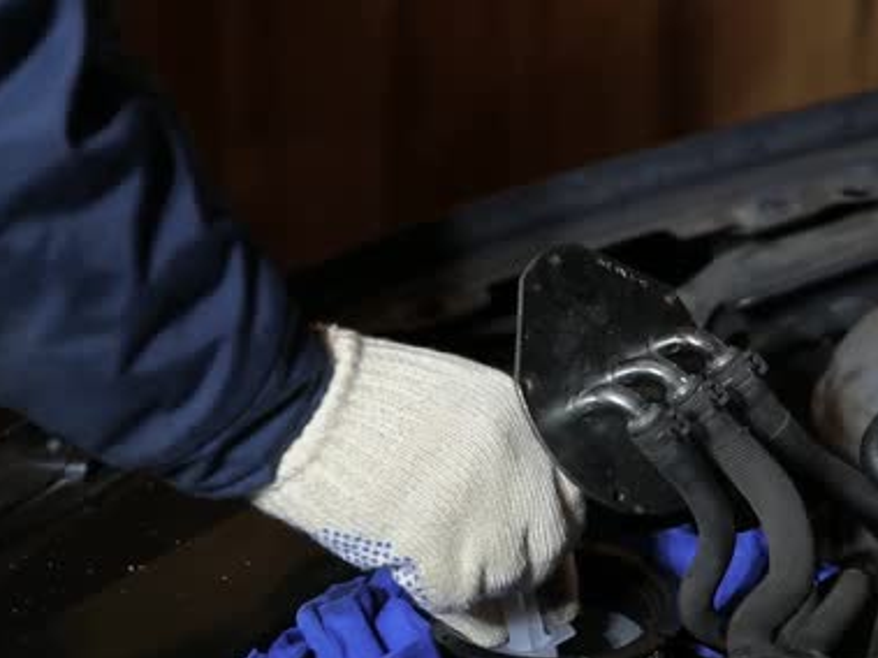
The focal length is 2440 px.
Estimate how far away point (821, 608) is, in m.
1.031
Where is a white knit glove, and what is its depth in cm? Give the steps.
Location: (432, 483)
Edges: (325, 395), (575, 605)
Apparent size = sqrt((575 - 325)**2 + (605 - 395)**2) = 326 px
Actual size ~ 13.9 cm
Distance = focal length * actual size / apparent size = 2440 * 13.9 / 326 = 104.0 cm
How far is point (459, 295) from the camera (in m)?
1.310
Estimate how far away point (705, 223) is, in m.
1.378
